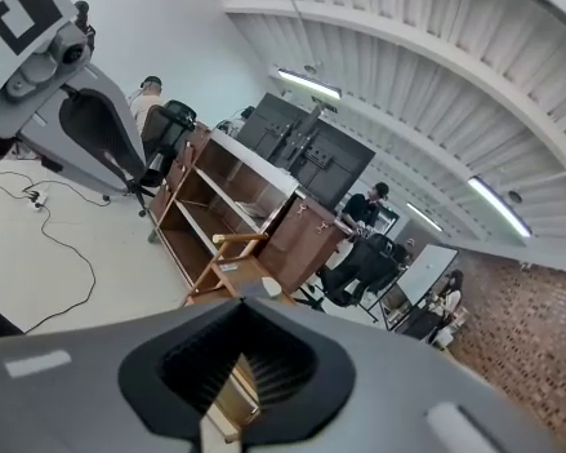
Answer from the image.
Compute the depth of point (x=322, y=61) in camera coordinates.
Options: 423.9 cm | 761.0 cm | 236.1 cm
236.1 cm
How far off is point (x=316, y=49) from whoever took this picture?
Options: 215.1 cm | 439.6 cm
215.1 cm
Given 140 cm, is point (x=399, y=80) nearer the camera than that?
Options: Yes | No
No
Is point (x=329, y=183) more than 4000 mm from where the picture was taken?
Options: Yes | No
No
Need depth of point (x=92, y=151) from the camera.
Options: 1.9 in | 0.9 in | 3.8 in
3.8 in
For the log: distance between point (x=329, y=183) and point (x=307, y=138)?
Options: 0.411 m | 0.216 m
0.411 m
